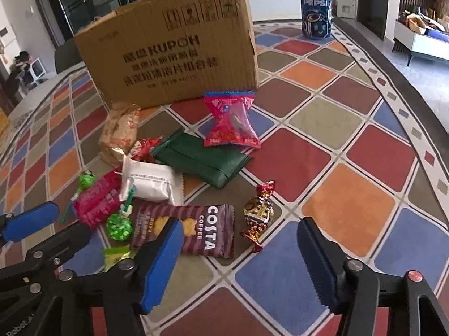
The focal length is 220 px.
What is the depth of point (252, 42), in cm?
23.4
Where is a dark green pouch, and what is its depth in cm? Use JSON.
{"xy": [182, 150], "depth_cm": 21.3}
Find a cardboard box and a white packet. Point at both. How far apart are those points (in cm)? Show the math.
Cardboard box: pixel (178, 44), depth: about 22.9 cm
White packet: pixel (157, 183), depth: about 18.5 cm
Gap across the image: about 15.6 cm
Depth gap = 22.9 - 18.5 = 4.4 cm
Total distance = sqrt(gap across the image^2 + depth gap^2) = sqrt(15.6^2 + 4.4^2) = 16.2 cm
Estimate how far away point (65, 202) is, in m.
0.219
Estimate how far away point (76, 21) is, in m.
1.233
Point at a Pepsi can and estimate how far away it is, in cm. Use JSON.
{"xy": [316, 0], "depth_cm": 32.5}
